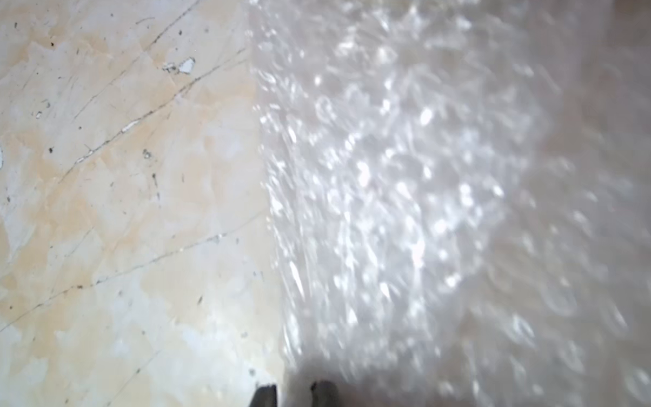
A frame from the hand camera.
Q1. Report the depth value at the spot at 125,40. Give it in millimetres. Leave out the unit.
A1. 156

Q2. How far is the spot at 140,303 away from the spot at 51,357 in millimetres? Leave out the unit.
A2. 52

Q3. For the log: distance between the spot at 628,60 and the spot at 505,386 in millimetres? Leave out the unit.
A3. 77

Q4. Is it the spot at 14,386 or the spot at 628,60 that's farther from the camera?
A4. spot at 14,386

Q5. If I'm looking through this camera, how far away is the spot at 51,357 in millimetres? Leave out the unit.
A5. 137

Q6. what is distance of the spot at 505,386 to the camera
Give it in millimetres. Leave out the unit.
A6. 89

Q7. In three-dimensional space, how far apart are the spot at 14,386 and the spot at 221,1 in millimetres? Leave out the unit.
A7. 174

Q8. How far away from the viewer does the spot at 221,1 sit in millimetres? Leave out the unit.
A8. 141

